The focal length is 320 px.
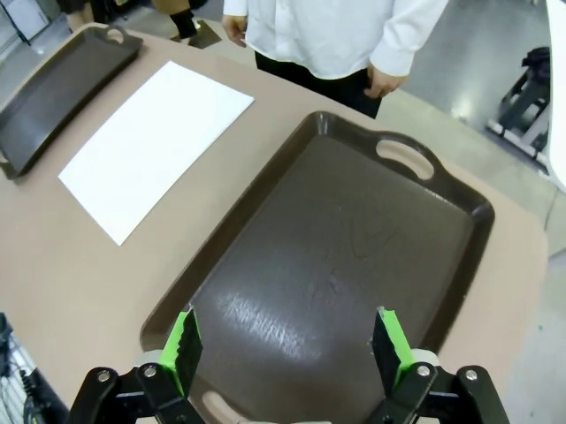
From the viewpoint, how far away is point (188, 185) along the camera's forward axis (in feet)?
1.396

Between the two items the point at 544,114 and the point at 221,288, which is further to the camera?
the point at 544,114

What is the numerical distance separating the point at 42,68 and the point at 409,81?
178.7cm

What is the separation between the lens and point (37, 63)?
6.818 ft

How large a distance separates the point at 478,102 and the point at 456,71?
0.275 m

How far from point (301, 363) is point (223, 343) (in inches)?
3.57

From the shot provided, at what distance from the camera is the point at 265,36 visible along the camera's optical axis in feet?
1.979

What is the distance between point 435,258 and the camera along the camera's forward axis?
363 millimetres

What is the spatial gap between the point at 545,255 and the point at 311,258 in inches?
13.64

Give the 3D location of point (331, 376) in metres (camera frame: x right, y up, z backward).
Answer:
(0.051, -0.172, -0.321)

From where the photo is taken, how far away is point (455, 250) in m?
0.364

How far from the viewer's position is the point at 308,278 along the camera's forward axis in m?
0.365

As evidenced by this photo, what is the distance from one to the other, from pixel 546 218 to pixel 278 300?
1.709 metres

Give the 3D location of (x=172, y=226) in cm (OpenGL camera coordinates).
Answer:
(-14.8, -0.8, -40.4)

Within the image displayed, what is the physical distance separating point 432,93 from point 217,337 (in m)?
1.833

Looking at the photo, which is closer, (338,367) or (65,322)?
(338,367)

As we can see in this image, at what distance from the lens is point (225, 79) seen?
503 millimetres

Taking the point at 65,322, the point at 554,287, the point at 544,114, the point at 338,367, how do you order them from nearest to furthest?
the point at 338,367, the point at 65,322, the point at 554,287, the point at 544,114

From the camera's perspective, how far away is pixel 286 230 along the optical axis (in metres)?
0.388

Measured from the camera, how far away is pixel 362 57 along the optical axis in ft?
1.948

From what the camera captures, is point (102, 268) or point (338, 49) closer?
point (102, 268)

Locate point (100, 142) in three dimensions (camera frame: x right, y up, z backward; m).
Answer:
(-0.315, 0.133, -0.471)

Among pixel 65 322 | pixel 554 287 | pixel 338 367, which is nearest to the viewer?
pixel 338 367
